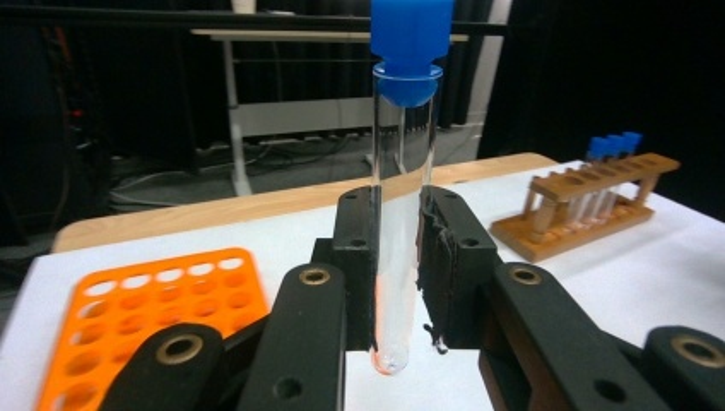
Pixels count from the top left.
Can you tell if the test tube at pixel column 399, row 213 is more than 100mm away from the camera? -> nope
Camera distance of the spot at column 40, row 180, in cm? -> 115.7cm
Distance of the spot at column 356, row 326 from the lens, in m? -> 0.084m
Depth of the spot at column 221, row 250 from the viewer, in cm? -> 31.0cm
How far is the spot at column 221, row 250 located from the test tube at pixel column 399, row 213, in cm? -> 26.5cm
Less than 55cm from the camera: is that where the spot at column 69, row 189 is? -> nope
